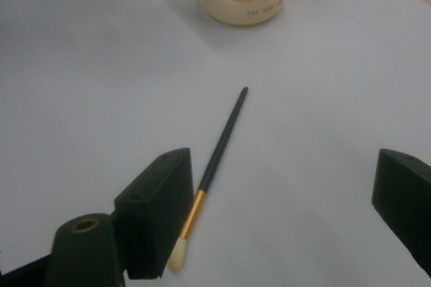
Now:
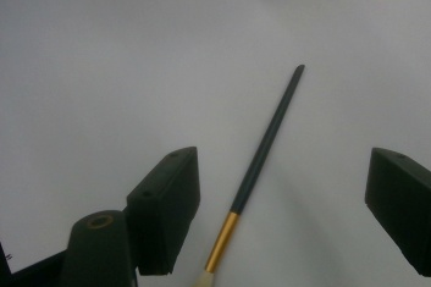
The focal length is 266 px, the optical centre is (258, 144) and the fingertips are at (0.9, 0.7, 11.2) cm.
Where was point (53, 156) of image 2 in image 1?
[46, 164]
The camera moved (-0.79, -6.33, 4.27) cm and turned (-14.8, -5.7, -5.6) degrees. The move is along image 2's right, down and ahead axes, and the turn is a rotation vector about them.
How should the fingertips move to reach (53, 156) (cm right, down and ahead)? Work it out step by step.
Match in image 1: (46, 164)
Lens distortion: small
With the camera's turn undone = (46, 164) rotated by (14.8, 5.7, 5.6) degrees = (84, 77)
Parallax in y = 77 − 156 = -79 px
Pixels from centre = 77 − 144 = -67 px
Depth = (focal length × move down − pixels from centre × move ahead) / parallax = (266 × (-6.33) − (-67) × 4.27) / (-79) = (-1683.78 − (-286.09)) / (-79) = -1397.69 / (-79) = 17.7 cm
Right of the camera = (x − centre x) × depth / focal length = (53 − 258) × 17.7 / 266 = -13.6 cm
Down from the camera = (y − centre y) × depth / focal length = (156 − 144) × 17.7 / 266 = 0.8 cm
From the fingertips = (right, down, depth) − fingertips = (-13.6, 0.8, 17.7) − (0.9, 0.7, 11.2) = (-14.5, 0.1, 6.5) cm
Between the fingers? no
